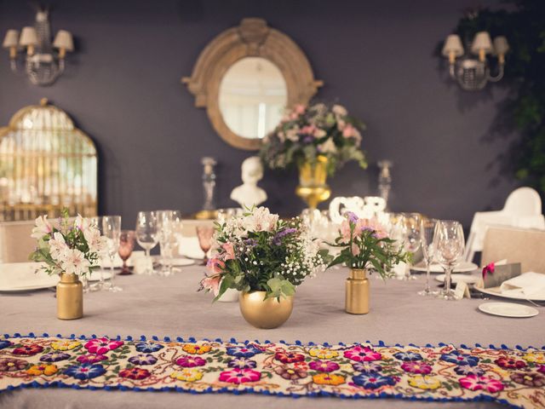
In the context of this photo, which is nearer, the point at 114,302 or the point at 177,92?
the point at 114,302

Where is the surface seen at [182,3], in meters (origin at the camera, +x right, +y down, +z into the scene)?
(-0.78, -1.74, 4.82)

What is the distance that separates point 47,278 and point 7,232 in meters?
0.60

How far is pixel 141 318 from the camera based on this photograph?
1.44 m

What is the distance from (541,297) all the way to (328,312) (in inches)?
25.9

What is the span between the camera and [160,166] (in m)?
4.91

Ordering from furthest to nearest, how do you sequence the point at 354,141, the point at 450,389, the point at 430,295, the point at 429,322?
the point at 354,141, the point at 430,295, the point at 429,322, the point at 450,389

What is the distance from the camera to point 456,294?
1706 mm

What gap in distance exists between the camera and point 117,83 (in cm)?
489

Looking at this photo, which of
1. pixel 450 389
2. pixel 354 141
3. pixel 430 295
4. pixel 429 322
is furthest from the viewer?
pixel 354 141

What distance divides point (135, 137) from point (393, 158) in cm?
228

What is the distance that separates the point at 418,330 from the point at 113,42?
4.29m

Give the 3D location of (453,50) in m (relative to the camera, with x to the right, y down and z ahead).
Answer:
(1.49, -1.27, 4.57)

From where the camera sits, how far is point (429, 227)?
178cm

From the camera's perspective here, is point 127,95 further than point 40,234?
Yes

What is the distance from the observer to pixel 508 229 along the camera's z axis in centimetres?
241

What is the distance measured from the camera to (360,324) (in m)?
1.39

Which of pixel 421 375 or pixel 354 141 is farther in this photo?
pixel 354 141

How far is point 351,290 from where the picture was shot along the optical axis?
1.50 m

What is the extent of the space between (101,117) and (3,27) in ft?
3.73

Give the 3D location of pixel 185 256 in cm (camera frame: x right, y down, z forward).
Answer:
(-39, 23, 249)

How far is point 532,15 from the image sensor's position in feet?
15.4

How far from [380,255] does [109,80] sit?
3995 mm
